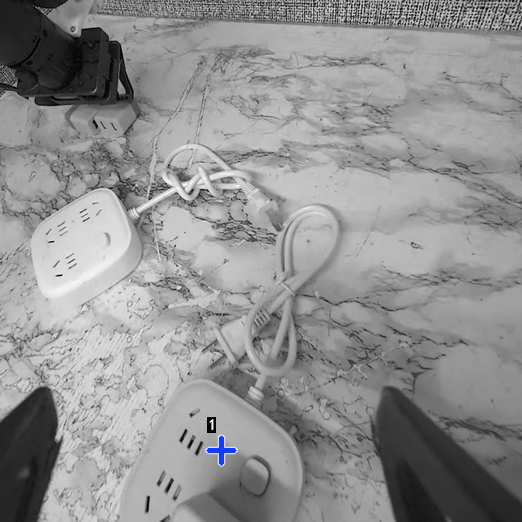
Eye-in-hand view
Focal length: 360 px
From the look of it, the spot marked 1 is 225 mm from the camera.
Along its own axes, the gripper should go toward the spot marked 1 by 1 mm left and 140 mm down.
